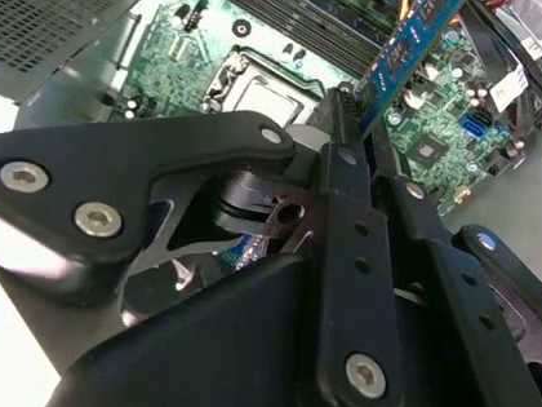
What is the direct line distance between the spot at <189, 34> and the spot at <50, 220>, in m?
Close to 0.265 metres.
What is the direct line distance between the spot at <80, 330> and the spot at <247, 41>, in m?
Close to 0.264 metres.
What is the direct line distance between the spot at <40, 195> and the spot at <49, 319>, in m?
Close to 0.017 metres.
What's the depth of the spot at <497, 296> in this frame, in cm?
Approximately 11.1 centimetres.
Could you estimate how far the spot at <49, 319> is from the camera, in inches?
It's about 2.9 inches away.
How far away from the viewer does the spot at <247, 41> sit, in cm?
About 31.1 centimetres from the camera.
